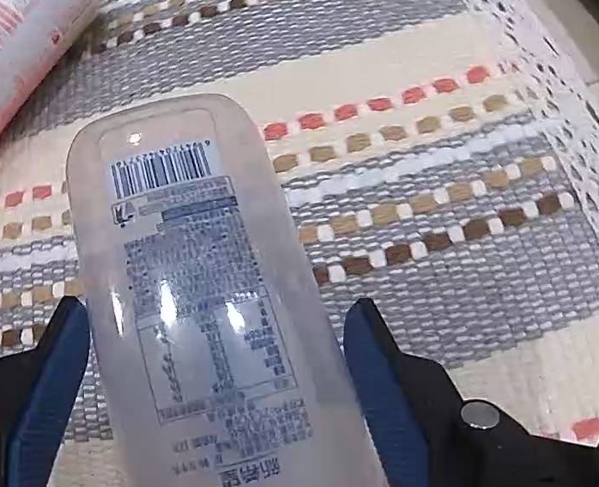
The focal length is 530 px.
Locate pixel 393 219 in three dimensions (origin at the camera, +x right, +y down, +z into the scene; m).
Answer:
(0.029, -0.007, 0.161)

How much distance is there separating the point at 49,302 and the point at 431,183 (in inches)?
5.18

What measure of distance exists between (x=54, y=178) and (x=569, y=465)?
0.19 meters

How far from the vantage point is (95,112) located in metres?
0.20

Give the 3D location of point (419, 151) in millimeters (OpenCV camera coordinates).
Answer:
(40, -29, 169)

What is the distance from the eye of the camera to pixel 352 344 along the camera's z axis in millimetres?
117

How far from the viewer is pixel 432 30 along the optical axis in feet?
0.62

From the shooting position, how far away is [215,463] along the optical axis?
10.6 centimetres

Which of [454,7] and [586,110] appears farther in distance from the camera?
[454,7]

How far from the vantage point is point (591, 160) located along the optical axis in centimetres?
16.0

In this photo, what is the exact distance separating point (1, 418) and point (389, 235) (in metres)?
0.12

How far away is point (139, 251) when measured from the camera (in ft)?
0.38

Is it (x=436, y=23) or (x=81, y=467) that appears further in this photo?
(x=436, y=23)

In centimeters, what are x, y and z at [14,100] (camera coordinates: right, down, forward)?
(-11.0, -5.4, 17.8)

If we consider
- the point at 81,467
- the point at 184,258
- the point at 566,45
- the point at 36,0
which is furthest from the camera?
the point at 566,45

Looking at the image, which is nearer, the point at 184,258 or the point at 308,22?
the point at 184,258

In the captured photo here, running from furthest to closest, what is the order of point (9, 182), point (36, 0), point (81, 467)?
point (9, 182) → point (36, 0) → point (81, 467)

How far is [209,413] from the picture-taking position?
10.6cm

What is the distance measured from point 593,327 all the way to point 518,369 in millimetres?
27

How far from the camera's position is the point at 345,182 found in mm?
168

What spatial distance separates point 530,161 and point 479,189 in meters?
0.02

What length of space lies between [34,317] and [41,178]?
57 mm

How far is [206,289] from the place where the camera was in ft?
0.37
